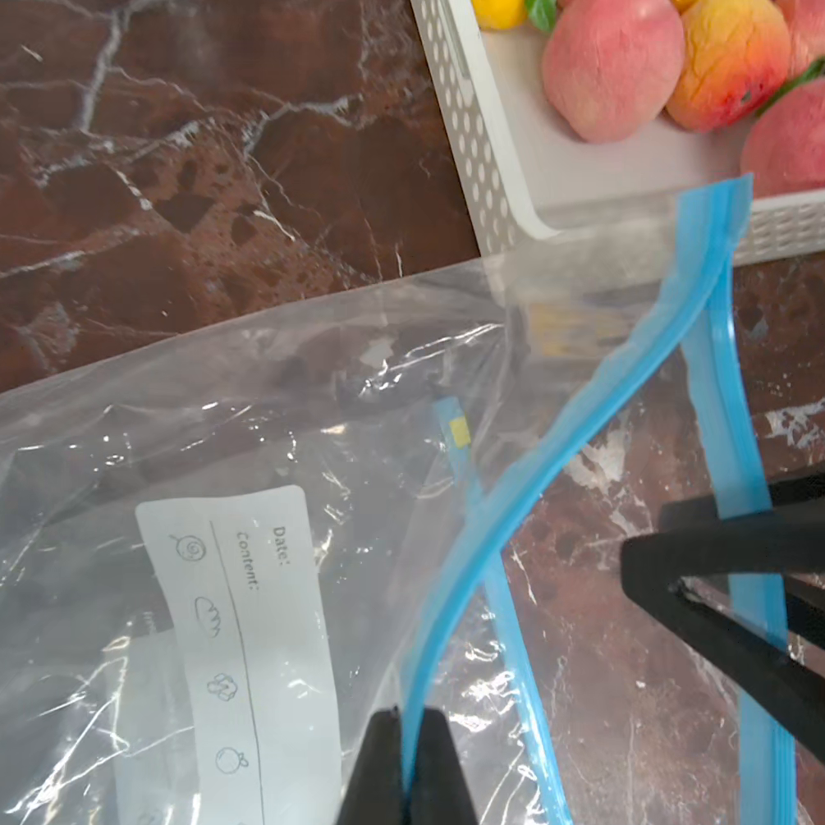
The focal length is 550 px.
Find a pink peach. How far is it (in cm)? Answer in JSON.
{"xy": [617, 43], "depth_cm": 29.5}
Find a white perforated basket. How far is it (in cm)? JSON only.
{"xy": [611, 173], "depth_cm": 34.9}
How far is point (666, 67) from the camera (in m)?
0.302
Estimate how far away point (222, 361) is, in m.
0.284
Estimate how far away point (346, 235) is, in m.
0.315
